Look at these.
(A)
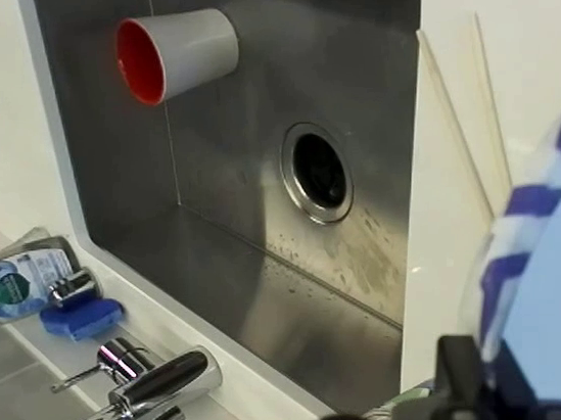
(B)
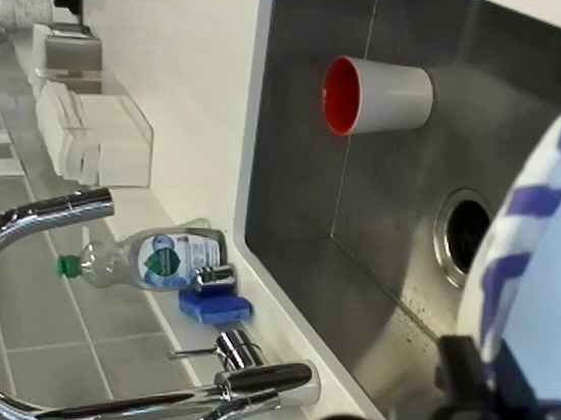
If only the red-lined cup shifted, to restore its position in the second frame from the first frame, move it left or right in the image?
Right

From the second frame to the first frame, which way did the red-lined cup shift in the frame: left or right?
Left

